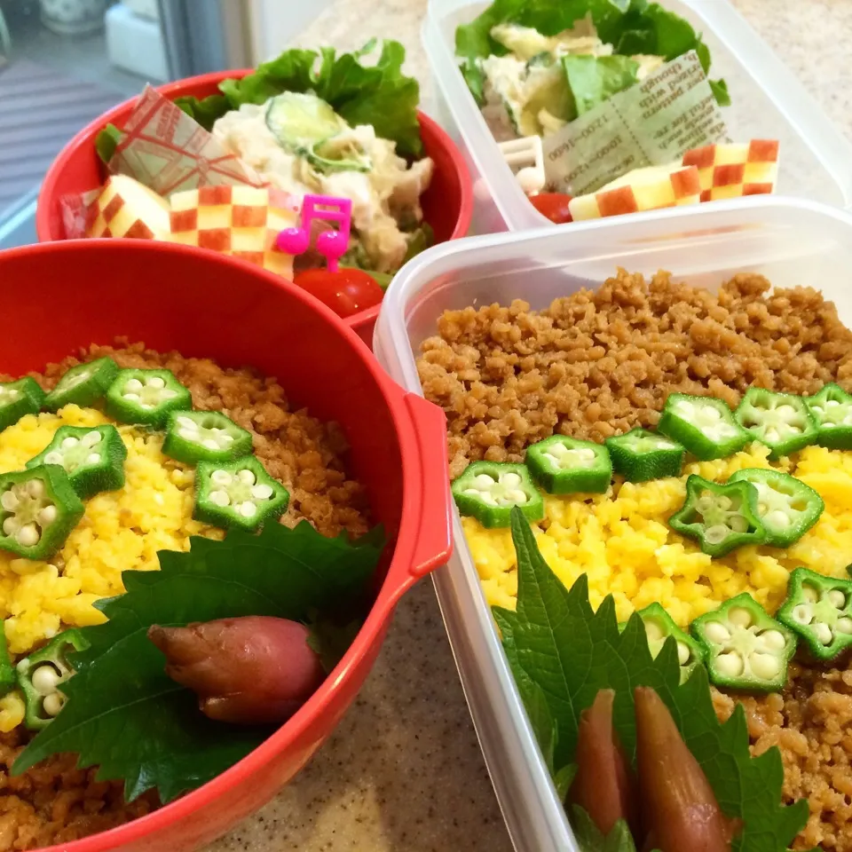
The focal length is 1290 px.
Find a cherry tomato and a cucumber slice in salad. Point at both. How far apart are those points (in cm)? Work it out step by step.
Cherry tomato: at (341, 288), depth ≈ 32.5 cm
Cucumber slice in salad: at (314, 132), depth ≈ 36.4 cm
Offset across the image ≈ 4.9 cm
Depth offset = 36.4 − 32.5 = 3.9 cm
Straight-line distance = √(offset across the image² + depth offset²) = √(4.9² + 3.9²) = 6.3 cm
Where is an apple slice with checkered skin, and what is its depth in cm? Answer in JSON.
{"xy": [641, 193], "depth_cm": 33.7}
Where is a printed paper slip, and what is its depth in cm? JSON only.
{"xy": [636, 129], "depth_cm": 36.1}
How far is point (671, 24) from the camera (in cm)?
38.7
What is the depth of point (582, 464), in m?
0.280
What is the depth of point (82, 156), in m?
0.344
